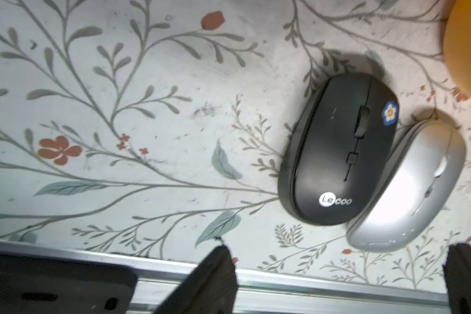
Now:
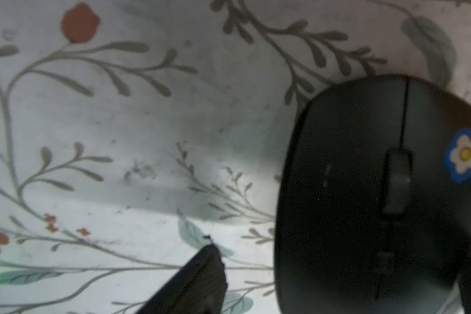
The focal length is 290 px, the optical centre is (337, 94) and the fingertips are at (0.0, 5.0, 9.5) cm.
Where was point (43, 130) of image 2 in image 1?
[157, 74]
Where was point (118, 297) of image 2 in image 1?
[140, 212]
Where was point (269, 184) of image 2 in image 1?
[280, 128]
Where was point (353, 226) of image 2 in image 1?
[337, 138]
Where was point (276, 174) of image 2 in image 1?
[286, 122]
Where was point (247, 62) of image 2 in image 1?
[291, 56]
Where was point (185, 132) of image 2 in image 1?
[244, 88]
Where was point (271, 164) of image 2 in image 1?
[286, 115]
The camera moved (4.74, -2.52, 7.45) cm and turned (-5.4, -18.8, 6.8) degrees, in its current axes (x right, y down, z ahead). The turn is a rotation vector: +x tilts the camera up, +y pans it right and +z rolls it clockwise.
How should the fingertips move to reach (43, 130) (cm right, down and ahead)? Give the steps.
Match in image 1: (157, 74)
Lens distortion: small
With the camera's turn undone = (157, 74) rotated by (5.4, 18.8, -6.8) degrees = (267, 64)
Disparity in x = 267 - 43 = 224 px
Pixels from centre = 267 - 337 = -70 px
Depth = (focal length · move right - pixels from centre · move ahead) / disparity = (290 · 4.74 - (-70) · 7.45) / 224 = (1374.6 - (-521.5)) / 224 = 1896.1 / 224 = 8.5 cm
Right of the camera = (x - centre x) · depth / focal length = (43 - 337) · 8.5 / 290 = -8.6 cm
Down from the camera = (y - centre y) · depth / focal length = (130 - 94) · 8.5 / 290 = 1.1 cm
Offset = (right, down, depth) - fingertips = (-8.6, 1.1, 8.5) - (0.0, 5.0, 9.5) = (-8.6, -3.9, -1.0) cm
Between the fingers? no
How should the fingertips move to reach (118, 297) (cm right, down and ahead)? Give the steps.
Match in image 1: (140, 212)
Lens distortion: small
With the camera's turn undone = (140, 212) rotated by (5.4, 18.8, -6.8) degrees = (272, 181)
Disparity in x = 272 - 118 = 154 px
Pixels from centre = 272 - 337 = -65 px
Depth = (focal length · move right - pixels from centre · move ahead) / disparity = (290 · 4.74 - (-65) · 7.45) / 154 = (1374.6 - (-484.25)) / 154 = 1858.85 / 154 = 12.1 cm
Right of the camera ≈ -9.2 cm
Down from the camera ≈ 8.0 cm
Offset = (right, down, depth) - fingertips = (-9.2, 8.0, 12.1) - (0.0, 5.0, 9.5) = (-9.2, 3.0, 2.6) cm
Between the fingers? no
